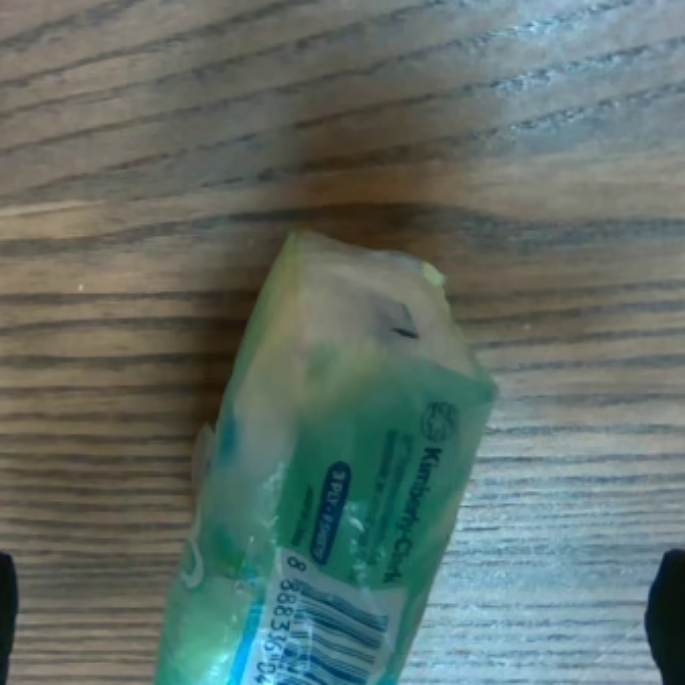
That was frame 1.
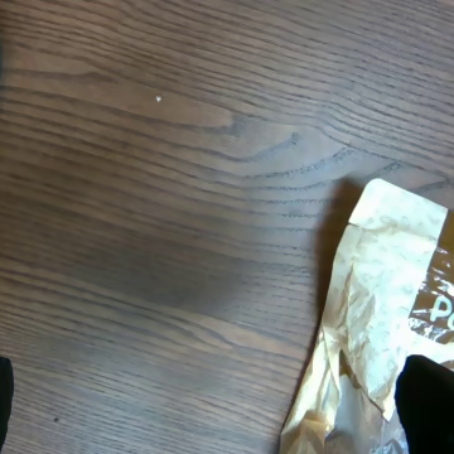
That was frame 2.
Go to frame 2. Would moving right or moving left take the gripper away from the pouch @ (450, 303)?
left
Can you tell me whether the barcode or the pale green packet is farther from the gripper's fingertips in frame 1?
pale green packet
